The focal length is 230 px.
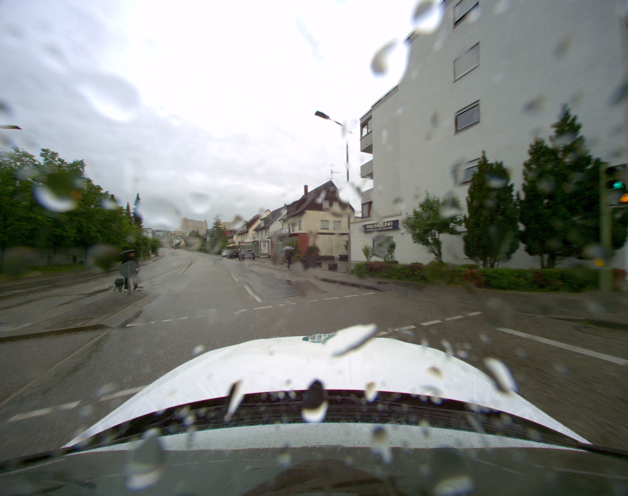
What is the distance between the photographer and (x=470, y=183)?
8.81 meters

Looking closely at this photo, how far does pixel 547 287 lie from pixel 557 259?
8.91ft

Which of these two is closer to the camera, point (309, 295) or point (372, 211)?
point (309, 295)

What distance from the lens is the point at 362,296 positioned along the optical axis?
7.34 m

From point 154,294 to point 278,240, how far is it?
25874 millimetres

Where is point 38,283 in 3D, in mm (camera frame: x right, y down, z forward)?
(-17313, 2290, 14549)

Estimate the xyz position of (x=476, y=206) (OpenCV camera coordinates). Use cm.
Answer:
(542, -136, 807)

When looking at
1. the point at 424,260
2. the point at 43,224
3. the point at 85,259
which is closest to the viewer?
the point at 424,260

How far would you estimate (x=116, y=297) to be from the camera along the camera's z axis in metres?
8.30

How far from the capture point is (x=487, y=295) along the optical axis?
6666mm

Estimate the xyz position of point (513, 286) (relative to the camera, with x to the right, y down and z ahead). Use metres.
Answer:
(6.09, 1.23, 7.35)

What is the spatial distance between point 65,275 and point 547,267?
31.1 m

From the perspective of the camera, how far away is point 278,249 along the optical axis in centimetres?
3454

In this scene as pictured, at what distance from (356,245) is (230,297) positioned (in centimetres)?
1390

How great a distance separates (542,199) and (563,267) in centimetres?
313

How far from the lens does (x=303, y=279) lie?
12245 mm

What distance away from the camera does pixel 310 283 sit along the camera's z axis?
34.1 feet

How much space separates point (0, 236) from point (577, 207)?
29232 mm

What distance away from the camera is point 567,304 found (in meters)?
5.49

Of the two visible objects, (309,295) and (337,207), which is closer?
(309,295)

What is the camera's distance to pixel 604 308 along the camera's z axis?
16.2 ft

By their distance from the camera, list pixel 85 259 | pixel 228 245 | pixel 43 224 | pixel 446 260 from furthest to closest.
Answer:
1. pixel 228 245
2. pixel 85 259
3. pixel 43 224
4. pixel 446 260

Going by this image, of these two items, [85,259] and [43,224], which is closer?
[43,224]
